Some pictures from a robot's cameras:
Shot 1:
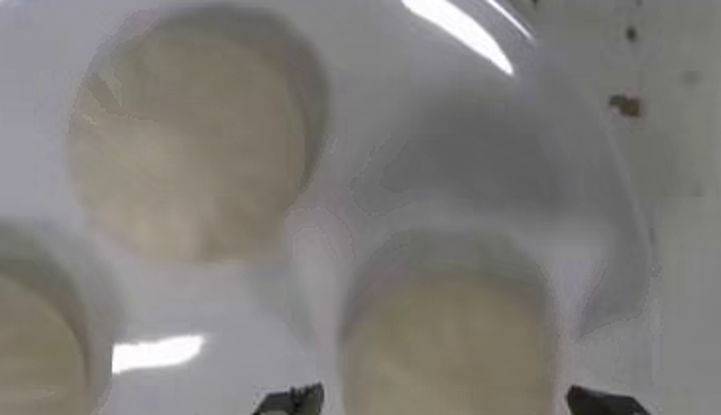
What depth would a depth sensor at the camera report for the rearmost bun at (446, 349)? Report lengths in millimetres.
Around 255 mm
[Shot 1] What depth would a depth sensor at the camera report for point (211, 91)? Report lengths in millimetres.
Around 247 mm
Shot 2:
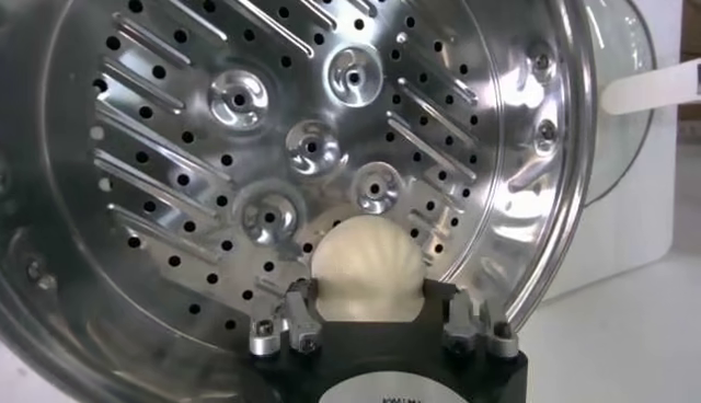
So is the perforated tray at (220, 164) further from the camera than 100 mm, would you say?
Yes
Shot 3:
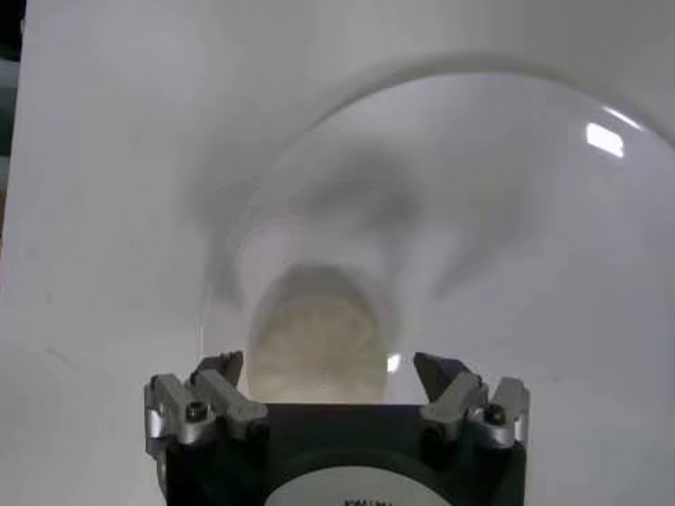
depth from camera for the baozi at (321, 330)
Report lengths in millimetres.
Around 272 mm
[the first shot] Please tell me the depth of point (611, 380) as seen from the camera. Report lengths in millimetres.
Around 254 mm
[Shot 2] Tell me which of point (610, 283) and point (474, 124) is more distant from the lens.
Point (610, 283)
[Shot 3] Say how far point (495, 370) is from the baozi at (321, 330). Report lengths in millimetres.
Around 110 mm
